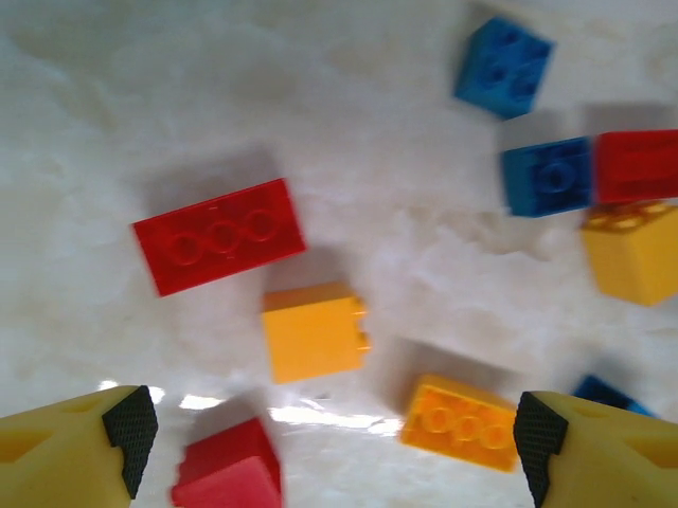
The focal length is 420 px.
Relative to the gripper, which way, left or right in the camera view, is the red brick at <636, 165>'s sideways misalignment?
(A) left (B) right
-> B
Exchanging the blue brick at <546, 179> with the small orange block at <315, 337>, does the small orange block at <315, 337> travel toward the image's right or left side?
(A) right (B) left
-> A
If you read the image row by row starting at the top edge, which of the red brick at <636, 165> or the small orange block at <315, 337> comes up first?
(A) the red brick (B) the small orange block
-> A
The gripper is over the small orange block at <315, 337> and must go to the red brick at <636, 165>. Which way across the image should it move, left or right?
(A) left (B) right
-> B
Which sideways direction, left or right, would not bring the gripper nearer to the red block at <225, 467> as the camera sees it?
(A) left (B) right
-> B
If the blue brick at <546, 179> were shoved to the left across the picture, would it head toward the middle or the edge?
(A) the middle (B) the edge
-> A
